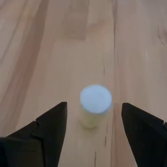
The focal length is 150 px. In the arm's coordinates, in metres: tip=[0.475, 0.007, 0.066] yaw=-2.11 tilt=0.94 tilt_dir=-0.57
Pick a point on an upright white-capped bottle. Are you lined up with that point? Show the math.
Upright white-capped bottle: pixel (96, 105)
Going straight down, the gripper lands at: (96, 117)
Offset right in the image ≈ 0.001 m
Offset up in the image ≈ 0.009 m
Image right, in the arm's axes = (cos(yaw), sin(yaw)) = (cos(-2.11), sin(-2.11)) = (-0.513, -0.858)
Image up, in the arm's axes = (-sin(yaw), cos(yaw)) = (0.858, -0.513)
Move = offset right × image right + offset up × image up = 0.001 × (-0.513, -0.858) + 0.009 × (0.858, -0.513) = (0.007, -0.005) m
Target = tip + move = (0.475, 0.007) + (0.007, -0.005) = (0.482, 0.002) m
Length of the move = √(0.007² + (-0.005)²) = 0.009 m
Lined up (within 0.02 m)? 0.009 < 0.02, so yes
